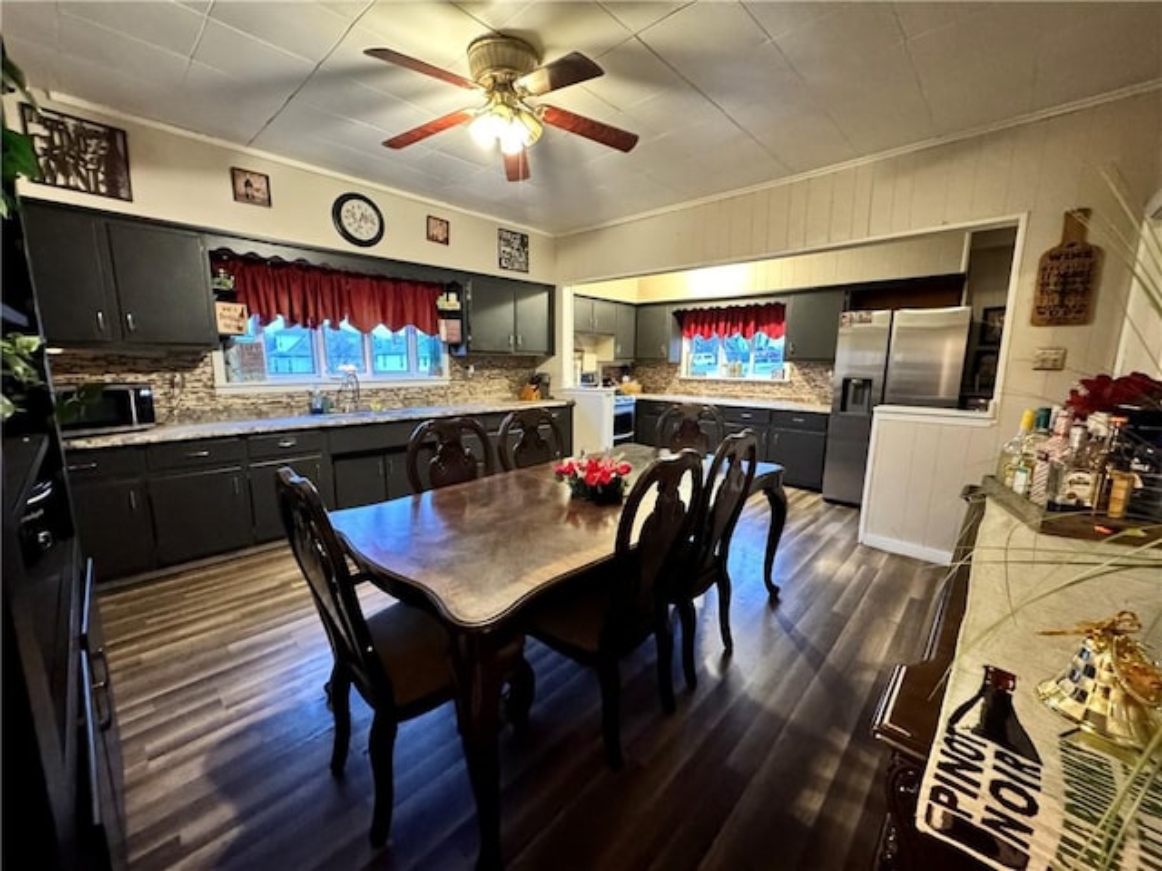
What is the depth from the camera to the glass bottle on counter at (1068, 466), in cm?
146.7
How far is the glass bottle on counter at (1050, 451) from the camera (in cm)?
156.6
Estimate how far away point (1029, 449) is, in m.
1.741
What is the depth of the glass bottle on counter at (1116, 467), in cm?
139.1
